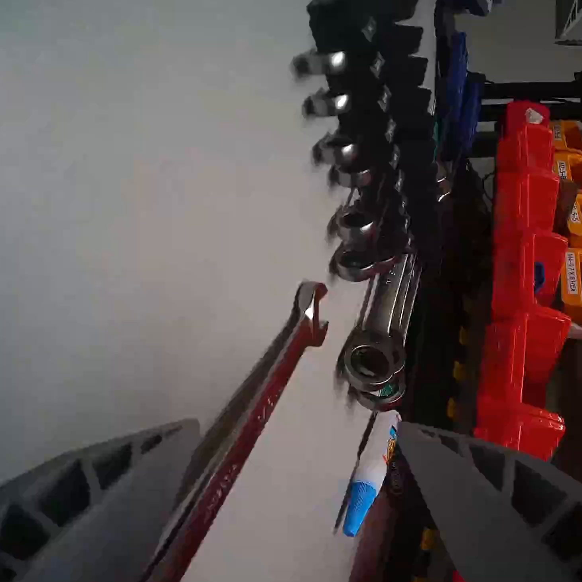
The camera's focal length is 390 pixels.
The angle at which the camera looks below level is 28 degrees.
